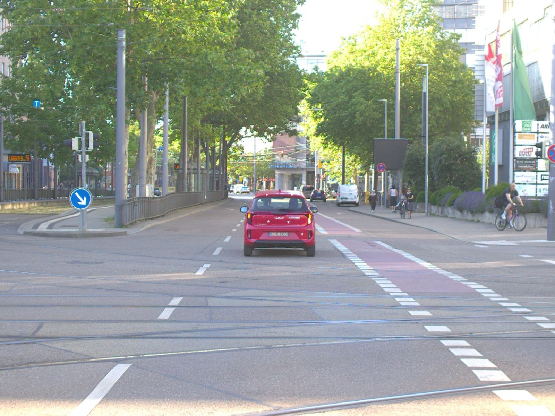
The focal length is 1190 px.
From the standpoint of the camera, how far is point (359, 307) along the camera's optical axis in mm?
15757

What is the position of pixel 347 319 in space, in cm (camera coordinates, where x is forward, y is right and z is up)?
(1428, 84, -133)

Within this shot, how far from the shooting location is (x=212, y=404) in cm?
849

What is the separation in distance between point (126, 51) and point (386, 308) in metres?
29.5

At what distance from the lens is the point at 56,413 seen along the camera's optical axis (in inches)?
317

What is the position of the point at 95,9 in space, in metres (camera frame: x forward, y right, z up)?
(44.45, -6.80, 7.38)

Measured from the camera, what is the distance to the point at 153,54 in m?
46.8

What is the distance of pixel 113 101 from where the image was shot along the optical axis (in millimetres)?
41241

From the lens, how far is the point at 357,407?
27.9ft

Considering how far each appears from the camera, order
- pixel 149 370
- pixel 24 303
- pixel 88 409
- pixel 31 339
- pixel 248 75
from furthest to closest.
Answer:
pixel 248 75 → pixel 24 303 → pixel 31 339 → pixel 149 370 → pixel 88 409

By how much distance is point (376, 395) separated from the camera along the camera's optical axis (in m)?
9.09

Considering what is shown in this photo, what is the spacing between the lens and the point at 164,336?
1239 cm

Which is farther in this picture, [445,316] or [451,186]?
[451,186]

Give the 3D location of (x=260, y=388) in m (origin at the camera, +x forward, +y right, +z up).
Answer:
(9.15, -0.13, -1.38)

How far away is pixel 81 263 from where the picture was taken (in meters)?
23.3

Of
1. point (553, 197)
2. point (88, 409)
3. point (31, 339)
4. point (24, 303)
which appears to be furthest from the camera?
point (553, 197)

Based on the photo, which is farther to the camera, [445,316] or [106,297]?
[106,297]

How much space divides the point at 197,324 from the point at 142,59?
3175 cm

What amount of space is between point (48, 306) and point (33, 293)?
6.01 ft

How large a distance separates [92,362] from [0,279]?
9.26 meters

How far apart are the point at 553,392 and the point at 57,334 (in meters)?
5.40

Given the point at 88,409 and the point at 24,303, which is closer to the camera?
the point at 88,409

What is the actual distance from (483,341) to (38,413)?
5709 mm
